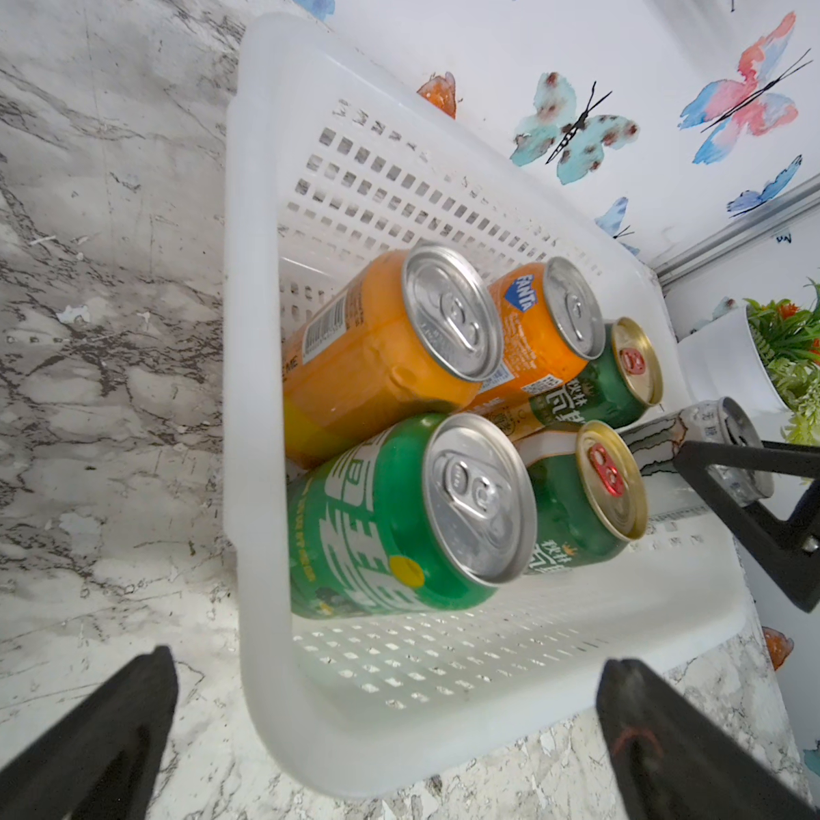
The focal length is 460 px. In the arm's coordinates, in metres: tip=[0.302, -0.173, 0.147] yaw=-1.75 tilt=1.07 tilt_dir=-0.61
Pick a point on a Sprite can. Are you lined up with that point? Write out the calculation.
Sprite can: at (404, 517)
Going straight down, the gripper lands at: (311, 674)
Error right in the picture ≈ 0.021 m
Error up in the picture ≈ 0.038 m
Picture right, in the arm's axes = (cos(yaw), sin(yaw)) = (cos(-1.75), sin(-1.75)) = (-0.178, -0.984)
Picture up, in the arm's axes = (-sin(yaw), cos(yaw)) = (0.984, -0.178)
Move = error right × picture right + error up × picture up = 0.021 × (-0.178, -0.984) + 0.038 × (0.984, -0.178) = (0.034, -0.027) m
New position = tip + move = (0.302, -0.173) + (0.034, -0.027) = (0.336, -0.200) m
Distance to move = √(0.034² + (-0.027)²) = 0.043 m
Lined up (within 0.02 m)? 0.043 ≥ 0.02, so no
